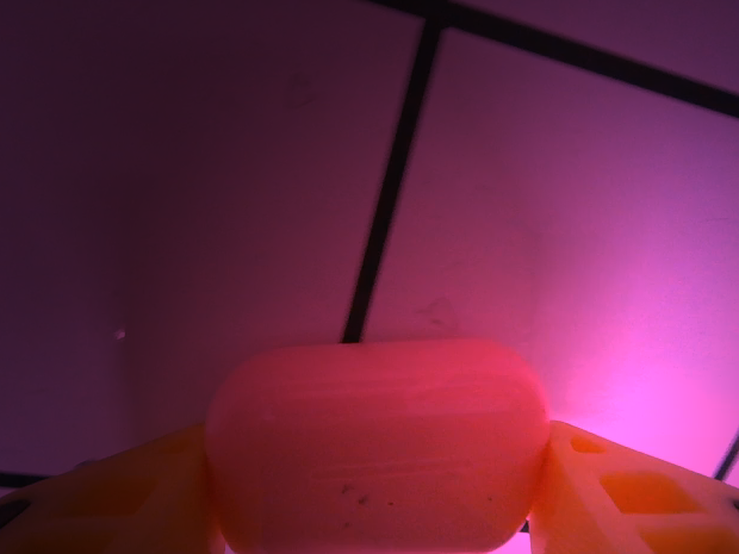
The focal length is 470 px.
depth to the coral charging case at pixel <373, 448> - 73 millimetres
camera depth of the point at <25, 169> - 73 millimetres
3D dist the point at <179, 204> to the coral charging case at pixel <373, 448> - 51 millimetres
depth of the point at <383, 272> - 87 millimetres
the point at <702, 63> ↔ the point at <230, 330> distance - 96 millimetres
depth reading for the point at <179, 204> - 78 millimetres
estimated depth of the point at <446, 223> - 86 millimetres
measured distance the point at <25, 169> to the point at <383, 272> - 61 millimetres
